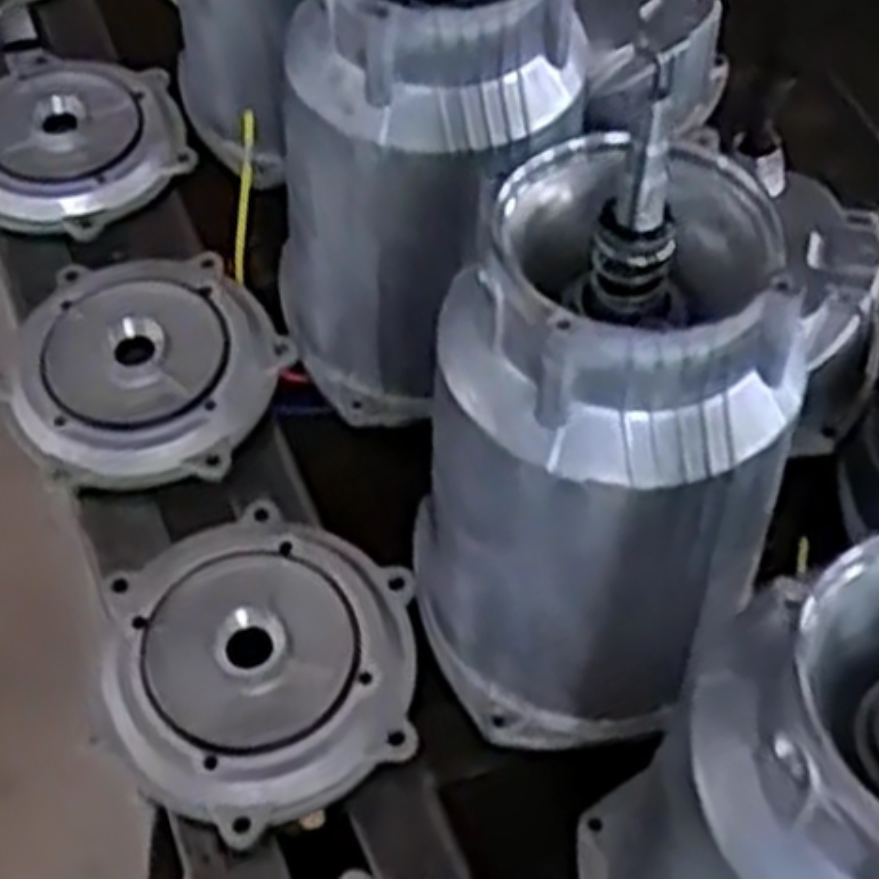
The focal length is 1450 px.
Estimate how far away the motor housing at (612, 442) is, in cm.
50.8
